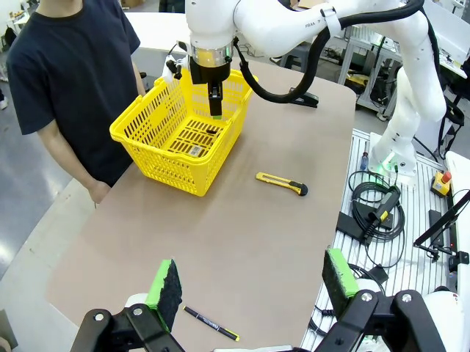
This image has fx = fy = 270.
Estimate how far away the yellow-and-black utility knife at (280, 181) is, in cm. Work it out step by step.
True size ≈ 14.4 cm
Edge pixels: (257, 173), (307, 191)
Size in the image = √((307 − 257)² + (191 − 173)²) = 53 px
Depth = focal length × true size / size in the image = 270 × 14.4 / 53 = 73.4 cm
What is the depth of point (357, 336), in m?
0.070
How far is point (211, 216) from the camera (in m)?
0.648
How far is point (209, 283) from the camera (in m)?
0.547
